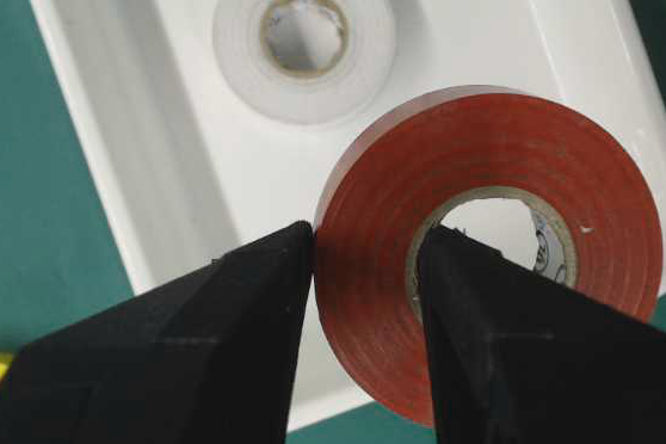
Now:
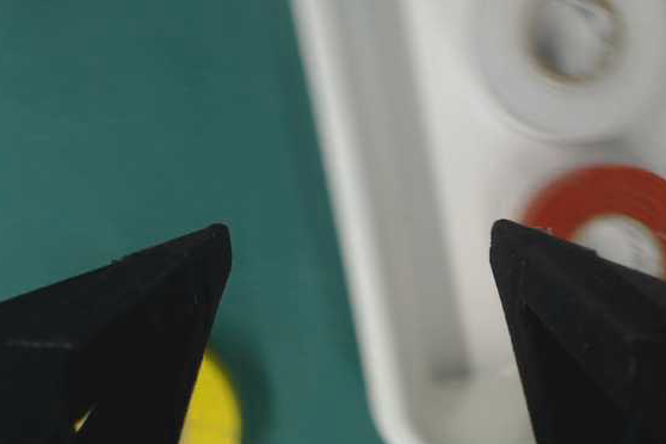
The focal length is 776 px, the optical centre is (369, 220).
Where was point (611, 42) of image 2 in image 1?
[342, 36]
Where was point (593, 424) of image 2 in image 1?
on the gripper
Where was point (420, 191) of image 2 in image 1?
[212, 195]
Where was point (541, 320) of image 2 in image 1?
on the gripper
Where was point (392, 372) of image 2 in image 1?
hidden
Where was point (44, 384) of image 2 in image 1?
on the gripper
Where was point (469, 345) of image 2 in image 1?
hidden
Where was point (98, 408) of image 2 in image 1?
on the gripper
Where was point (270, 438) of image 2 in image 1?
hidden
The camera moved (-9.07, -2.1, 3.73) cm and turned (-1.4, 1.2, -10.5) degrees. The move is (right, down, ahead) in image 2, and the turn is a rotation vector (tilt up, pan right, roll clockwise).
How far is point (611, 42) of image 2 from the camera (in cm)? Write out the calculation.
Same point in image 1: (342, 36)
Lens distortion: small
Corrected for the turn = (342, 36) rotated by (1.4, -1.2, 10.5) degrees = (362, 13)
Disparity in x = 362 - 611 = -249 px
Pixels from centre = 362 - 369 = -7 px
Depth = (focal length * move right - pixels from centre * move ahead) / disparity = (776 * (-9.07) - (-7) * 3.73) / (-249) = (-7038.32 - (-26.11)) / (-249) = -7012.21 / (-249) = 28.2 cm
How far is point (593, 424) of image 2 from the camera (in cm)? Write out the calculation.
Same point in image 1: it moves with the camera, so can't triangulate
Depth by eye ≈ 11.9 cm
